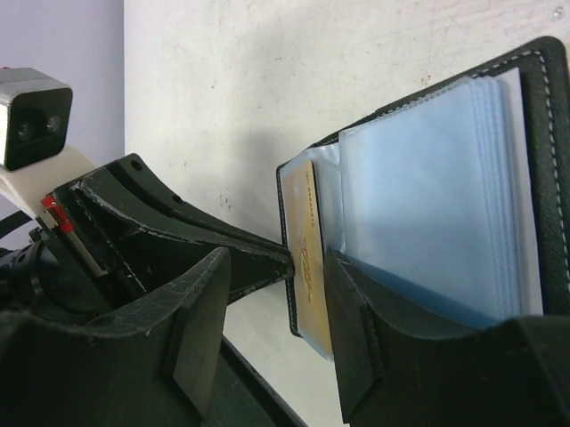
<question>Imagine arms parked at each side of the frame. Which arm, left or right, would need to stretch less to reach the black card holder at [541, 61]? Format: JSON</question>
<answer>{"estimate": "right"}</answer>
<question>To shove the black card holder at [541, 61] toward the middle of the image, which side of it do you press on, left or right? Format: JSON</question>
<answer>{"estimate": "right"}</answer>
